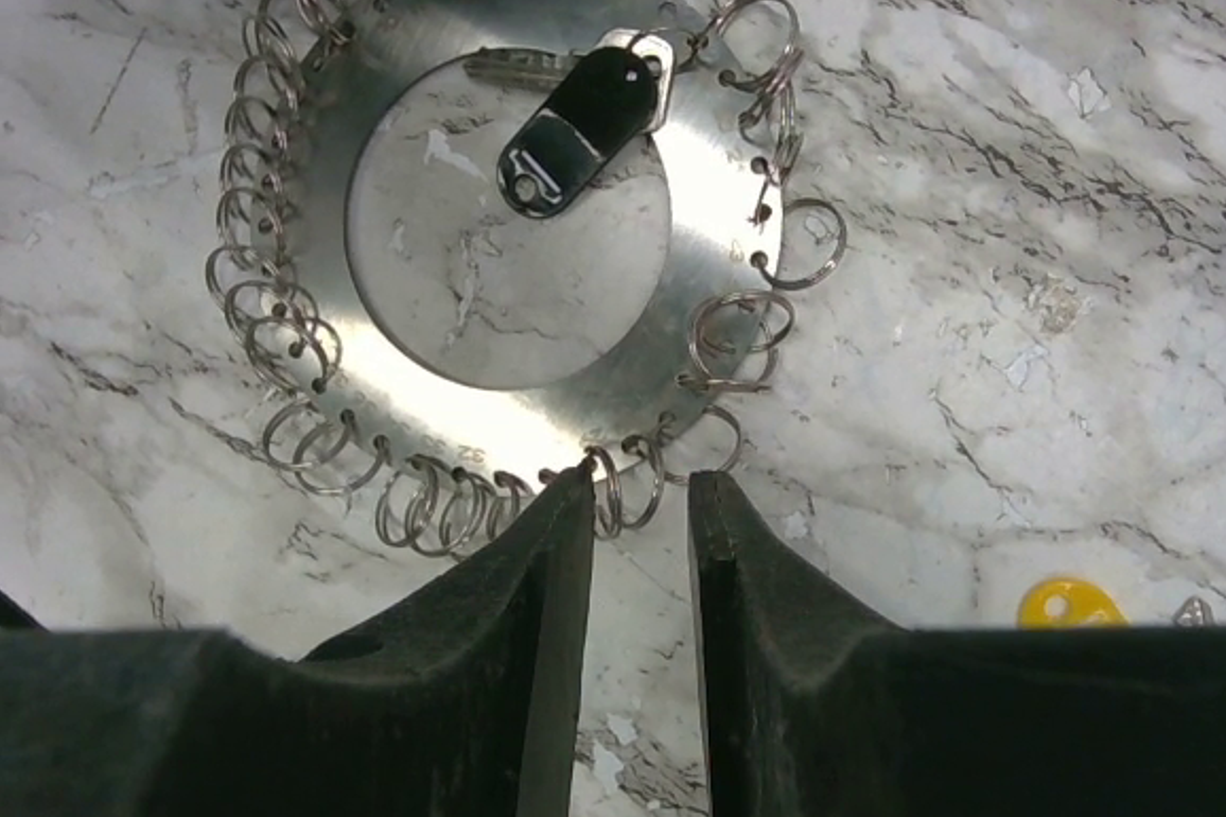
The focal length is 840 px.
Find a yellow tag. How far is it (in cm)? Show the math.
Location: (1059, 601)
Edges: (1021, 602), (1114, 602)
Size in pixels = 1114 - 1021 = 93 px
True size: about 2.1 cm
Depth = focal length * true size / size in pixels = 840 * 2.1 / 93 = 19.0 cm
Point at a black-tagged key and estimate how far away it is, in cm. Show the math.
Location: (605, 100)
Edges: (511, 206), (642, 61)
Size in pixels = sqrt((642 - 511)^2 + (206 - 61)^2) = 195 px
True size: about 4.8 cm
Depth = focal length * true size / size in pixels = 840 * 4.8 / 195 = 20.7 cm
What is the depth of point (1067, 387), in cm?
19.5
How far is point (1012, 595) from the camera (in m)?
0.196
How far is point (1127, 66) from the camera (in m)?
0.193
